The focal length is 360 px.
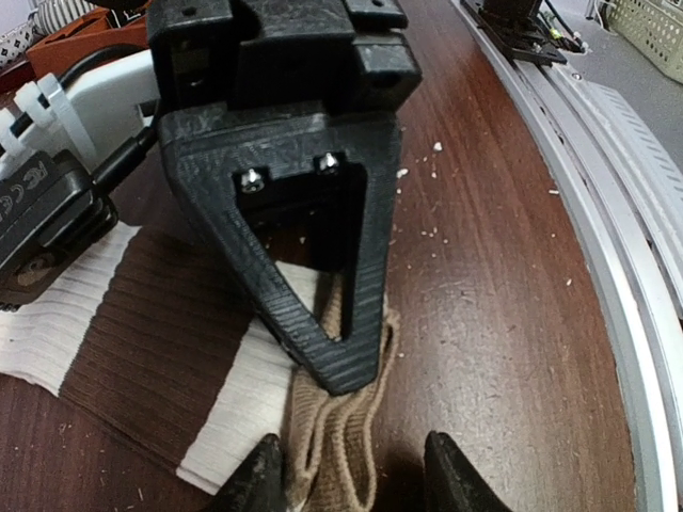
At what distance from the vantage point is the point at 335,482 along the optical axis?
0.09m

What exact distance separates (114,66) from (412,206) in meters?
0.13

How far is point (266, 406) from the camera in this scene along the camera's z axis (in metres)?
0.10

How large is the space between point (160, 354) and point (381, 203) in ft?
0.31

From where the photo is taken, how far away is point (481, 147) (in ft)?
0.62

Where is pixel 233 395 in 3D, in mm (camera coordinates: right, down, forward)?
(-38, 42, 107)

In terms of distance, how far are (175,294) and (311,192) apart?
2.74 inches

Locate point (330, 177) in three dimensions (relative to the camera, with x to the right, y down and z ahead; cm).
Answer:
(-0.6, -2.4, 9.6)

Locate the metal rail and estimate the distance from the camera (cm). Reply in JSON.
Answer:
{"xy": [630, 277], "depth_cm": 14.1}

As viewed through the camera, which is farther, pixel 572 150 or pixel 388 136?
pixel 572 150

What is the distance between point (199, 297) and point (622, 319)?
180 millimetres

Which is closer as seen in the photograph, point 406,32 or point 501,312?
point 501,312

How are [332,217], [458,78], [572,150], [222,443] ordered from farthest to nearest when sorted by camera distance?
[458,78] → [572,150] → [332,217] → [222,443]

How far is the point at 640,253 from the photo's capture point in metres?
0.15

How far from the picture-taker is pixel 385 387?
115mm

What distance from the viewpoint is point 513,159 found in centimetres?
18.3

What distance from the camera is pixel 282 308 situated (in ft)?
0.30

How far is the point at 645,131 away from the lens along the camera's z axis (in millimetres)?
215
